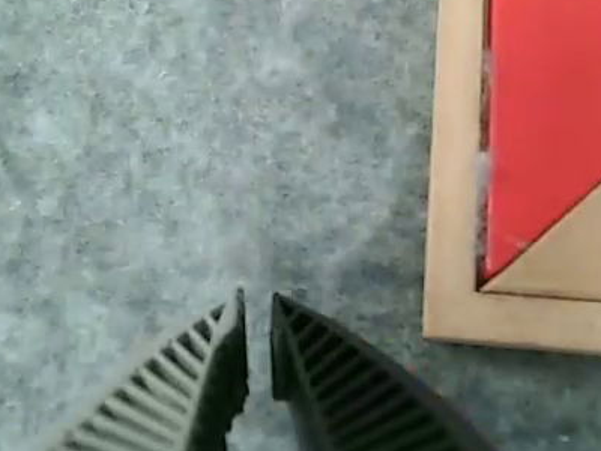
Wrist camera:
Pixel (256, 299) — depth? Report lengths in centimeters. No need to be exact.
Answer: 15
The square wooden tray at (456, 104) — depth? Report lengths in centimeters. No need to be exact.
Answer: 14
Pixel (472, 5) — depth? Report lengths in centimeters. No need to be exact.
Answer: 15
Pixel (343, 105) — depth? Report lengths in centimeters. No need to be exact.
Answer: 15
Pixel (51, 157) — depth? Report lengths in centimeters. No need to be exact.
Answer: 16
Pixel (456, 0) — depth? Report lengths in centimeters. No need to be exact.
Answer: 15
